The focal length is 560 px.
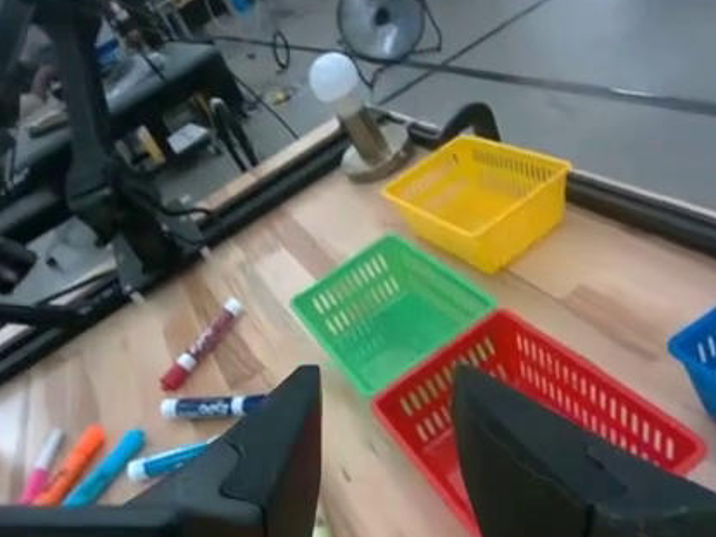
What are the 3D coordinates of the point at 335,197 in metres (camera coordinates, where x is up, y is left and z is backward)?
(0.090, 0.030, -0.722)

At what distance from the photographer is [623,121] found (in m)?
2.194

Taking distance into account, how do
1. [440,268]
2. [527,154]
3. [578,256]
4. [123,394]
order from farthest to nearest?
[123,394], [527,154], [578,256], [440,268]

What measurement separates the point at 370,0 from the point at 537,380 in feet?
11.801

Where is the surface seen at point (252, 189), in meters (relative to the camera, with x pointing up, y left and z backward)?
(0.113, 0.151, -0.798)

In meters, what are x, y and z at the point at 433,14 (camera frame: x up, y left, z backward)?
(1.803, -0.535, -4.063)

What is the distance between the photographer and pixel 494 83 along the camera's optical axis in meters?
2.880

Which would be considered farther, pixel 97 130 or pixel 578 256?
pixel 97 130

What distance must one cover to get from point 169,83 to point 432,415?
3.231 feet

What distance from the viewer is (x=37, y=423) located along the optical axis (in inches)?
23.16

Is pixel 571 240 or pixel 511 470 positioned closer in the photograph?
pixel 511 470

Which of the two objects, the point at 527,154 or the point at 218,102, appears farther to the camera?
the point at 218,102

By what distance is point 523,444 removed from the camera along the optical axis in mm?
74

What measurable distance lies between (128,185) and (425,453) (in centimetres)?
51.0

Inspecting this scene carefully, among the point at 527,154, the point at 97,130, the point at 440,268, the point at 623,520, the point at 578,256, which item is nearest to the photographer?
the point at 623,520

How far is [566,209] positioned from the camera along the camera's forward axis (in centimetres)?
52.2

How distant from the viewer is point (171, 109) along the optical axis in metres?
1.148

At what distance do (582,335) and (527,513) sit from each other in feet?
1.180

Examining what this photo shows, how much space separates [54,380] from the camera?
0.644m

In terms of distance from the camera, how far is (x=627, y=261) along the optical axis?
1.456 feet

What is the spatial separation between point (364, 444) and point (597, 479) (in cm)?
35.6

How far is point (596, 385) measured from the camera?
31.4 centimetres

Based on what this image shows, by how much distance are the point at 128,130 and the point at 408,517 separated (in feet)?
3.289
